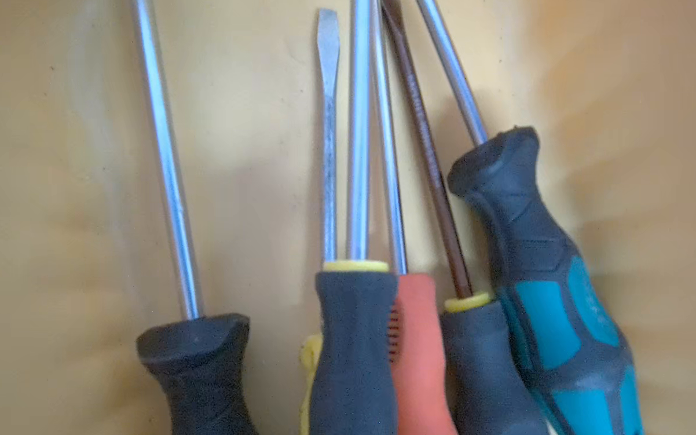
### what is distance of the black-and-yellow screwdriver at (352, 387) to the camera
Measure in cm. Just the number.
8.2

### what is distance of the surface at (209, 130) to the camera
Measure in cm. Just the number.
12.3

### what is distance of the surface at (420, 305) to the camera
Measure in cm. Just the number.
10.7

